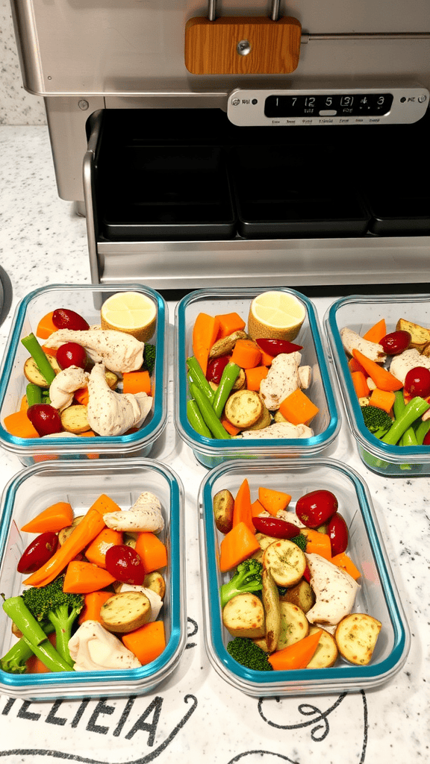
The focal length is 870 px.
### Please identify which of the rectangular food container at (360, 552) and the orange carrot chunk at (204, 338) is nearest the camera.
the rectangular food container

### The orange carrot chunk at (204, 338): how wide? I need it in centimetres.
2.2 centimetres

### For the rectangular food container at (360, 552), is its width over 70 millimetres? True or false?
true

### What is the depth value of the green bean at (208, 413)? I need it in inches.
29.8 inches

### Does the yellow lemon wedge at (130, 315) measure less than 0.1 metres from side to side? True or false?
true

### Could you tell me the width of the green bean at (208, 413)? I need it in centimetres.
1.1 centimetres

